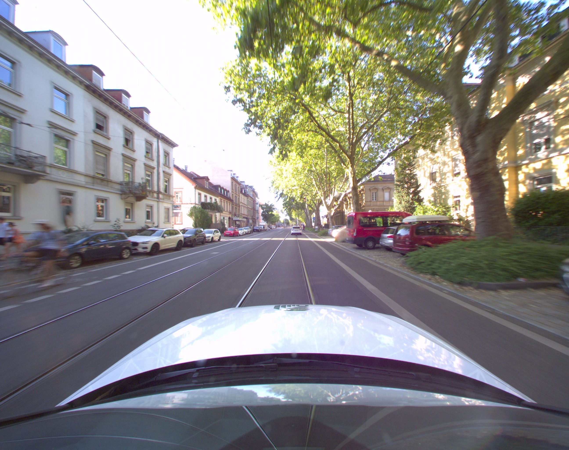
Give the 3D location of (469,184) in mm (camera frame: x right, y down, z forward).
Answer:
(5964, -1265, 7019)

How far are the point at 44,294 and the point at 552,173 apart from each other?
2509 cm

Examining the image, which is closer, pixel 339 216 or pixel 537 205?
pixel 537 205

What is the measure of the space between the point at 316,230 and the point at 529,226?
111 ft

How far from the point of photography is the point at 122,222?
760 inches

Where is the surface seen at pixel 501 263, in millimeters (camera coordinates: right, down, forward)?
(5475, 1000, 5486)

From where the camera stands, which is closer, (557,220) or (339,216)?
(557,220)

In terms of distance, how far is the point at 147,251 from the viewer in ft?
41.6

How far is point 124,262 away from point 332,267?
993 cm

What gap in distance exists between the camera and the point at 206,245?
63.7ft

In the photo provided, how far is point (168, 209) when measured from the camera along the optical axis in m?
26.6

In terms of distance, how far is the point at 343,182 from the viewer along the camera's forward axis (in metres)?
32.2

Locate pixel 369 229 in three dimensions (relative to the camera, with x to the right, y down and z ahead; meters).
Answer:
(5.31, 0.35, 13.95)

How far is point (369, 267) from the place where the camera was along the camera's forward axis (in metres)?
7.98

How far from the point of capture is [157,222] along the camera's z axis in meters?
24.4

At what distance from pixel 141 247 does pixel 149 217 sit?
12.9 m

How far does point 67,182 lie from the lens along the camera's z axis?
47.4 ft

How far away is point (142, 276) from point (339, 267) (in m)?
6.65

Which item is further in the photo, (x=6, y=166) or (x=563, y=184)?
(x=563, y=184)

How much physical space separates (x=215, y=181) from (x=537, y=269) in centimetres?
5795

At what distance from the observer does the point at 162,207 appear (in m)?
25.2

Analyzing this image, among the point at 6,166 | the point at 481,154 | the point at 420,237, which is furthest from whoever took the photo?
the point at 6,166

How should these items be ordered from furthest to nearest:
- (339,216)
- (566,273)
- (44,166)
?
(339,216)
(44,166)
(566,273)
